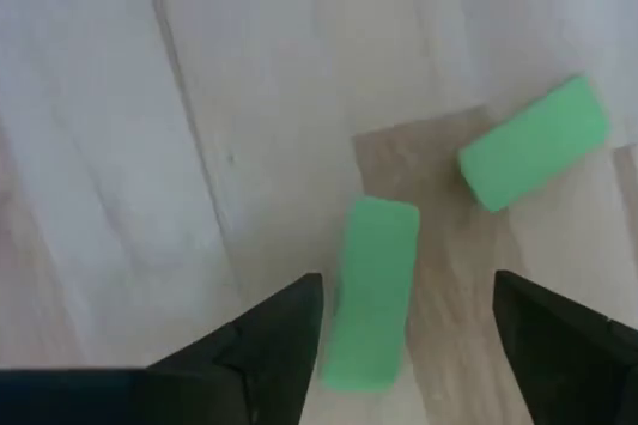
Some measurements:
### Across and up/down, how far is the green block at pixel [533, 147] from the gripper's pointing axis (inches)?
The sideways and vertical offset from the gripper's axis to the green block at pixel [533, 147] is 1.5 inches right and 1.4 inches up.

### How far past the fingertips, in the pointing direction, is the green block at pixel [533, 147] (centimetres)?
The fingertips would come level with the green block at pixel [533, 147] after a forward move of 2.5 centimetres.

